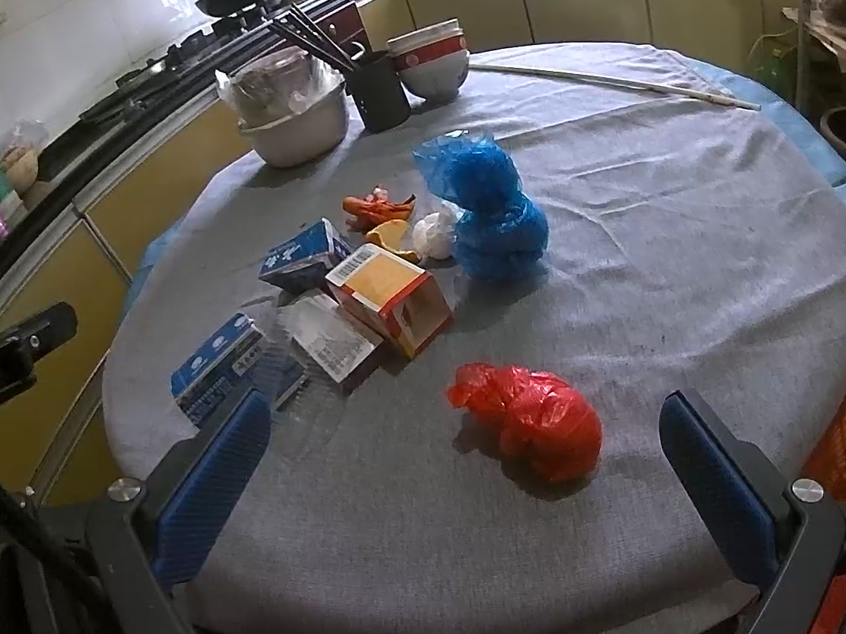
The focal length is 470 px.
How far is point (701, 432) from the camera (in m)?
0.087
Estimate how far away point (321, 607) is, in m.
0.199
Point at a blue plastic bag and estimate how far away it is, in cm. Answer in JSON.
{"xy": [468, 170], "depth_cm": 30.1}
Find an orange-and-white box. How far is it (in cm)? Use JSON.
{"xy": [383, 291], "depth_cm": 31.7}
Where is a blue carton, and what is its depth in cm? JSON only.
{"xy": [298, 262], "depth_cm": 37.2}
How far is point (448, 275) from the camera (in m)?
0.386
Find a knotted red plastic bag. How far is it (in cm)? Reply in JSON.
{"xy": [544, 421], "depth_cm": 21.3}
